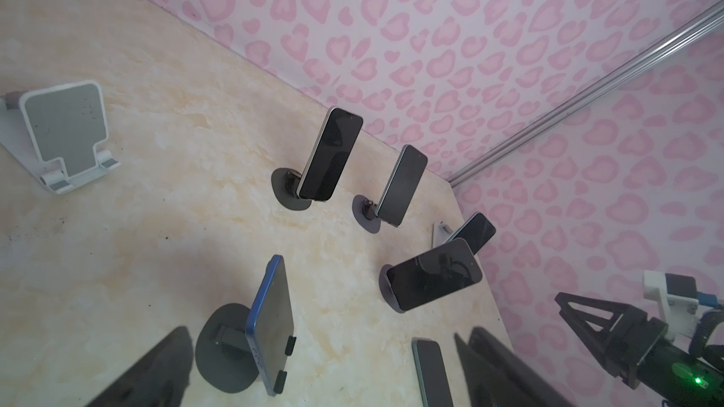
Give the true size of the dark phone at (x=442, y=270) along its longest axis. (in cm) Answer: ~14.6 centimetres
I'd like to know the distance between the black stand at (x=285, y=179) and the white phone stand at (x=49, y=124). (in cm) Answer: ~31.3 centimetres
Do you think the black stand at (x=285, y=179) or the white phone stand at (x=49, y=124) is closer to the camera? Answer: the white phone stand
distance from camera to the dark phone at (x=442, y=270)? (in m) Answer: ~0.475 metres
